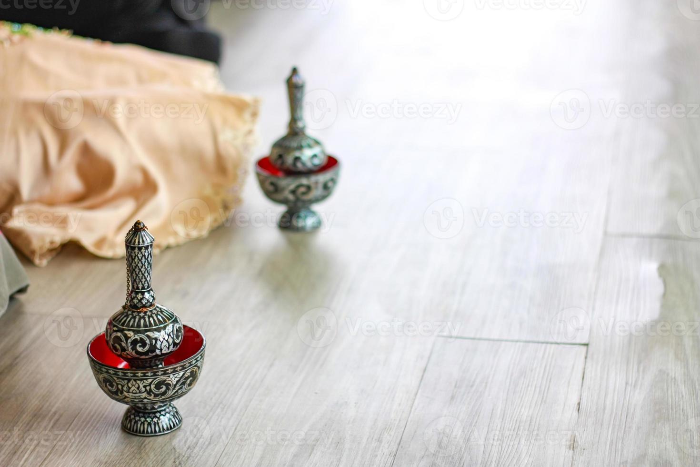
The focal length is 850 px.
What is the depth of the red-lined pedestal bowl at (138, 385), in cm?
131.9
